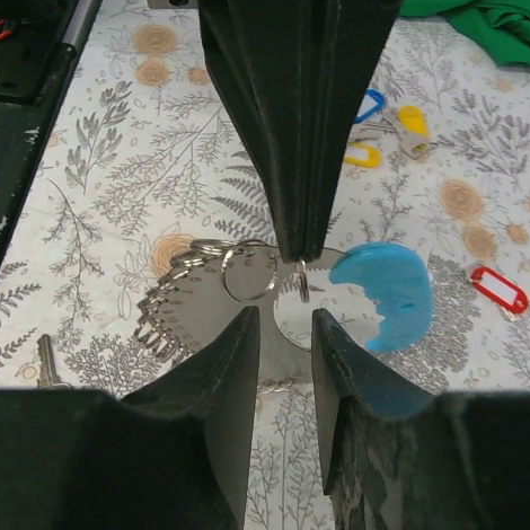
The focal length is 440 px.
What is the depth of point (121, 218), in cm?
31.6
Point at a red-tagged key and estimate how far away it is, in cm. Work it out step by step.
Location: (487, 281)
Endpoints: (473, 271), (526, 308)
Apparent span = √((526 − 473)² + (308 − 271)²) = 65 px
Real span ≈ 5.0 cm
Distance = focal length × real span ÷ apparent span = 440 × 5.0 ÷ 65 = 33.8 cm
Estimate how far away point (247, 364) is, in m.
0.095
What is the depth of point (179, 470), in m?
0.052
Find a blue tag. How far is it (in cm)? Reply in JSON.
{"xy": [374, 102], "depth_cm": 39.8}
